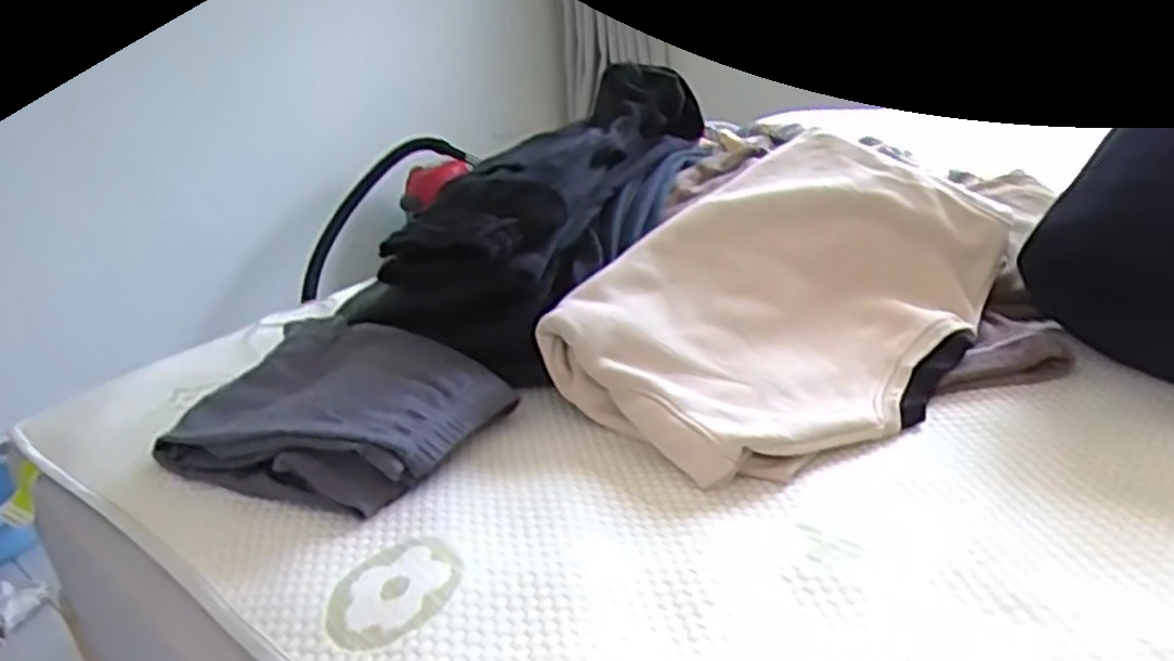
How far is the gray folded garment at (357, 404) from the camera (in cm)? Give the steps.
Edge pixels: (154, 457), (518, 397)
True size ≈ 34.2 cm
Apparent size = √((518 − 154)² + (457 − 397)²) = 369 px
Focal length ≈ 830 px
Distance = focal length × true size / apparent size = 830 × 34.2 / 369 = 76.9 cm
